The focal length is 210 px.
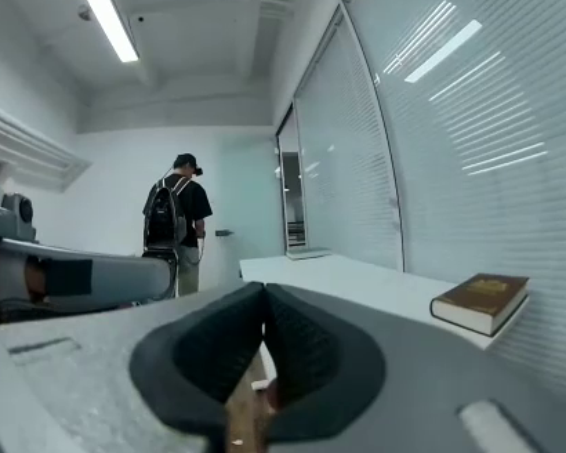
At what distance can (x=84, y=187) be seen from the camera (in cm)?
229.4

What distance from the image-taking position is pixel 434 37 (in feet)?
1.499

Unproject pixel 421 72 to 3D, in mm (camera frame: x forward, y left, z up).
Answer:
(566, -539, 540)

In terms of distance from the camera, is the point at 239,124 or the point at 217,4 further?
the point at 239,124

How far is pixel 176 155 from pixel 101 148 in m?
1.268

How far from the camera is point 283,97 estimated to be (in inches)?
87.30

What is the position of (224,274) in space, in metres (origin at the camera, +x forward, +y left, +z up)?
(2.792, 0.782, -0.662)

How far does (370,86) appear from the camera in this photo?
0.828 meters

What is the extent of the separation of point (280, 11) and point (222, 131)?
178.5 centimetres

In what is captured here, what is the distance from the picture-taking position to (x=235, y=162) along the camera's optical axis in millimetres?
2784

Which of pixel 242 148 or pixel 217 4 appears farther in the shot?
pixel 242 148

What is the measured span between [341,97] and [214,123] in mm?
2254

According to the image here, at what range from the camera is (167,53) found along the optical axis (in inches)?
80.66

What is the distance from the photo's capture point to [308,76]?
152.0cm

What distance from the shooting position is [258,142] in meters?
2.863

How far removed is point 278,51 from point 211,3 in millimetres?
1130

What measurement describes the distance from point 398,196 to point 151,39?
3.325m

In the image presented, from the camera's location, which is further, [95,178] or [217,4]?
[95,178]

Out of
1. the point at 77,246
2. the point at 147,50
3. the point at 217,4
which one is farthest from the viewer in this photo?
the point at 77,246

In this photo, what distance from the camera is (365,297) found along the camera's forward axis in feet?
2.105

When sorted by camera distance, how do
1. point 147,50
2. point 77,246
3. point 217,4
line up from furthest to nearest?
point 77,246 → point 147,50 → point 217,4

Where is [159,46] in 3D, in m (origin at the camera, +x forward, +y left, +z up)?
(1.883, 1.712, 2.414)

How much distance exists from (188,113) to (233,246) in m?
2.106
